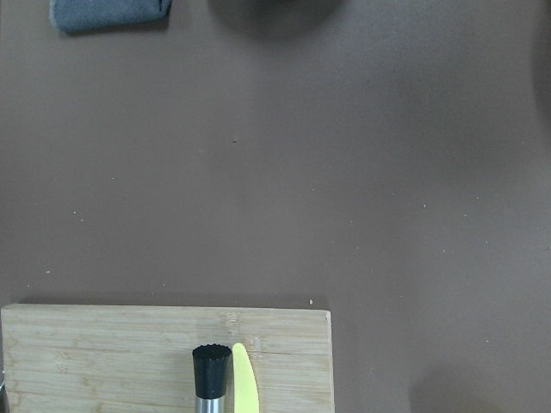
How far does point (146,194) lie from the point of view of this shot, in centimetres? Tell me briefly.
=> Its depth is about 38 cm.
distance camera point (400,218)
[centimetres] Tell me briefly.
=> The camera is 33 cm from point (400,218).
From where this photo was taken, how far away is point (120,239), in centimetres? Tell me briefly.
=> Roughly 39 cm.
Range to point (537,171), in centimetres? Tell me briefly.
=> Roughly 31 cm.
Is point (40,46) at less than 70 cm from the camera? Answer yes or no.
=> Yes.
